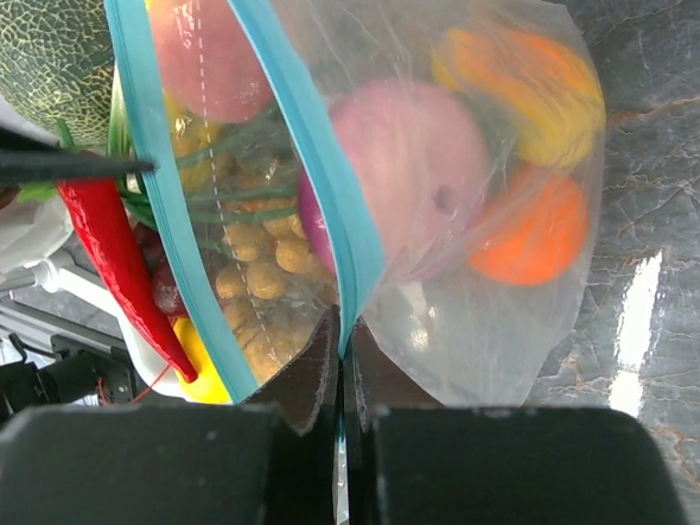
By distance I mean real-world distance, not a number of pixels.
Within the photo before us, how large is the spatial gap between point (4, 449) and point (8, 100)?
14.03 inches

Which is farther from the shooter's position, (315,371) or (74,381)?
(74,381)

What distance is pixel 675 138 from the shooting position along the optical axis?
0.871 feet

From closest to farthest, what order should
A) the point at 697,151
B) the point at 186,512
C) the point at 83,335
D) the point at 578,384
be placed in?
the point at 186,512 < the point at 697,151 < the point at 578,384 < the point at 83,335

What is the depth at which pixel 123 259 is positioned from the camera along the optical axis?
29.7 centimetres

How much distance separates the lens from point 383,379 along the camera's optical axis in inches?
3.56

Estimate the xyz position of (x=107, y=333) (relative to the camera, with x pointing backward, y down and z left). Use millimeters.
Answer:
(-648, 99, 342)

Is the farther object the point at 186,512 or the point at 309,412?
the point at 309,412

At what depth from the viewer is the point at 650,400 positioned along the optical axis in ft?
1.01

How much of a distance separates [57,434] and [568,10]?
0.33 metres

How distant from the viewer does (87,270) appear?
0.62 meters

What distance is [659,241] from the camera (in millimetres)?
283

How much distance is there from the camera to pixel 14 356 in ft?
2.70

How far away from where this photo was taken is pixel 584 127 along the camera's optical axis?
278mm

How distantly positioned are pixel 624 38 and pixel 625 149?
63mm

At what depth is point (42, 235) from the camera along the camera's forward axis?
1.925 feet

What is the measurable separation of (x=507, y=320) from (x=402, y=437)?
29.9 centimetres

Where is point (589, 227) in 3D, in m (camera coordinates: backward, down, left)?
(-0.300, -0.023, -0.156)

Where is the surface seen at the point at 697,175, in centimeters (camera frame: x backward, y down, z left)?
(-26.5, -5.0, -20.1)

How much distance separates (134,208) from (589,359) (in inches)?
12.74

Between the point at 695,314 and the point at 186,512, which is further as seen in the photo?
the point at 695,314

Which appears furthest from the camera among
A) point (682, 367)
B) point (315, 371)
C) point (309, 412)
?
point (682, 367)

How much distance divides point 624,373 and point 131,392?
586 millimetres
